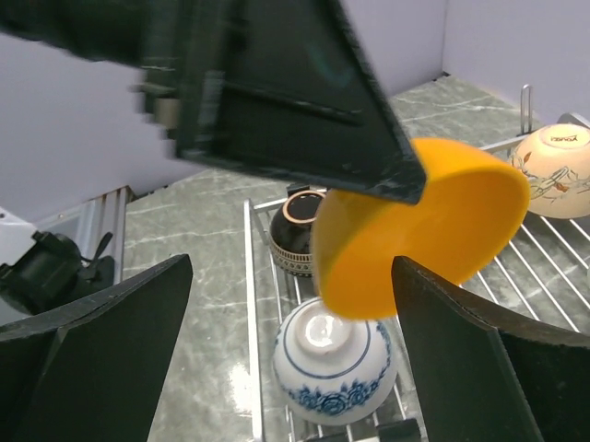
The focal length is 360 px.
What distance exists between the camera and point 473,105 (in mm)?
649

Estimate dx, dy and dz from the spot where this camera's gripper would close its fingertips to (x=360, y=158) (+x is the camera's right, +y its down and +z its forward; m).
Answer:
(0.025, -0.039, -0.028)

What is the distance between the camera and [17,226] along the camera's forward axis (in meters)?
0.39

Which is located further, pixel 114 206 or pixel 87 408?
pixel 114 206

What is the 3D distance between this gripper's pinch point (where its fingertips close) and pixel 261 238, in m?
0.39

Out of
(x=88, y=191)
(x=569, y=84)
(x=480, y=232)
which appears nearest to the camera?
(x=480, y=232)

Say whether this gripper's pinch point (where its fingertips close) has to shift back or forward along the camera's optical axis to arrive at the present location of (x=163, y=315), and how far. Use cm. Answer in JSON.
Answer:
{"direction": "back", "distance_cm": 2.8}

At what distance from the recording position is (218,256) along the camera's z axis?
1.749ft

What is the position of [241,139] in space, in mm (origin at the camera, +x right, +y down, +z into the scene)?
(-18, -24, 110)

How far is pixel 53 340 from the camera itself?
0.07 metres

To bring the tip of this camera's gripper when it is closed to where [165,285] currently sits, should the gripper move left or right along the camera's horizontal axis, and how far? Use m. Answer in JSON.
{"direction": "left", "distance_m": 0.041}

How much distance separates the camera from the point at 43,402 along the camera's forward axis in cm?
6.7

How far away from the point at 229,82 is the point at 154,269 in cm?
6.7

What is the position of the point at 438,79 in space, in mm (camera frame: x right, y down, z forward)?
(280, -287, 741)

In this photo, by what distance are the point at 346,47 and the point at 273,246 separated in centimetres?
32.7

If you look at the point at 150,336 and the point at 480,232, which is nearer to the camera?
the point at 150,336

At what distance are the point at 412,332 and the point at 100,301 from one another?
9.5cm

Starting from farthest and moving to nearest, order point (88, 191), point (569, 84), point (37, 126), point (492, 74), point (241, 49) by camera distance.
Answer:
1. point (88, 191)
2. point (492, 74)
3. point (37, 126)
4. point (569, 84)
5. point (241, 49)

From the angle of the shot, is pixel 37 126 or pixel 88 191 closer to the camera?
pixel 37 126

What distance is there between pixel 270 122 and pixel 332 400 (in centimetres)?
25.0

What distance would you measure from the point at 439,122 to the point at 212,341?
0.51 meters

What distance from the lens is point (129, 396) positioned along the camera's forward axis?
0.323 feet

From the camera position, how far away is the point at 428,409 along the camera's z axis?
4.17 inches

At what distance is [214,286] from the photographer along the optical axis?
0.49m

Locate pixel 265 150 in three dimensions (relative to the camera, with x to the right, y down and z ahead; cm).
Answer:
(-1.1, -2.1, 11.2)

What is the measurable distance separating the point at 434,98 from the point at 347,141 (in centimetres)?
65.5

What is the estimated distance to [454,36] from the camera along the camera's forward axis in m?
0.72
